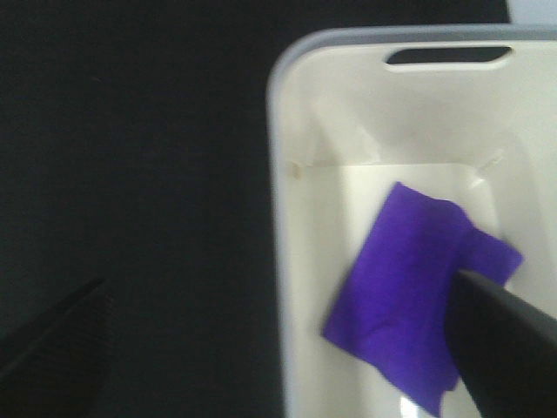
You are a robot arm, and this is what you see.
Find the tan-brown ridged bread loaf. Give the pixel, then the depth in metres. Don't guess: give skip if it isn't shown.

skip

Where in the image do you see a folded purple towel, and how far from the camera (in metres)? Don't guess: give skip if it isn't shown.

(410, 300), 0.418m

What is the depth value of pixel (74, 214) (metres)? Digits only.

0.439

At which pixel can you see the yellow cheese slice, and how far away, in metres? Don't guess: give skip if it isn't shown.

skip

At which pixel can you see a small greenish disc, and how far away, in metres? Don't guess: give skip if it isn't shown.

skip

